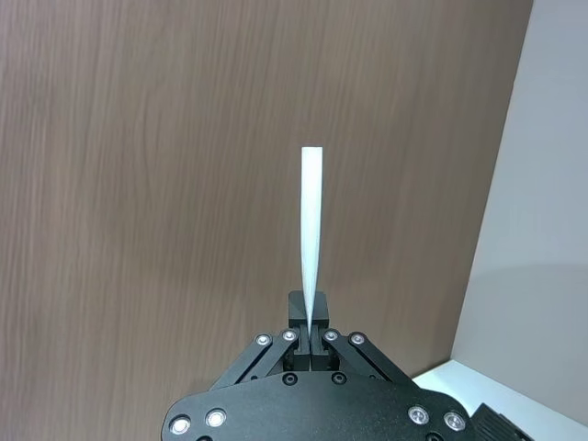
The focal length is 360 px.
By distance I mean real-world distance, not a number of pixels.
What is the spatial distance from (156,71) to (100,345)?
21.0 centimetres

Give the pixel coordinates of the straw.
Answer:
[311, 230]

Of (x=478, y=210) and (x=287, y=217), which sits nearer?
(x=287, y=217)

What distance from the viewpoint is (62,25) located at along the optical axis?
22.3 centimetres

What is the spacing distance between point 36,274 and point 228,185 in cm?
15.4

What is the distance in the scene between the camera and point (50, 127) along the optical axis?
8.99 inches

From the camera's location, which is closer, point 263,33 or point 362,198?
point 263,33

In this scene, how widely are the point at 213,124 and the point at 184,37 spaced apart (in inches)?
2.62

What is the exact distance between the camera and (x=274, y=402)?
0.300 feet

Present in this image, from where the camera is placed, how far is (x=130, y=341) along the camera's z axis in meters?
0.29

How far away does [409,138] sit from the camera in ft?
1.59

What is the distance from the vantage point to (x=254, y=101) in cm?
31.8

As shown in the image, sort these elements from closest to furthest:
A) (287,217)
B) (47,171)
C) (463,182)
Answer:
(47,171) → (287,217) → (463,182)

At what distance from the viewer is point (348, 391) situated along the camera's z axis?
0.307ft

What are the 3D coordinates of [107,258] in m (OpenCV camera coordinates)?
(-0.136, 0.025, 0.263)

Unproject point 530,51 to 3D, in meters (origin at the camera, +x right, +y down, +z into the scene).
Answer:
(0.426, -0.313, 0.647)

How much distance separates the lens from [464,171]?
23.96 inches

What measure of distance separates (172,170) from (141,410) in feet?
0.68
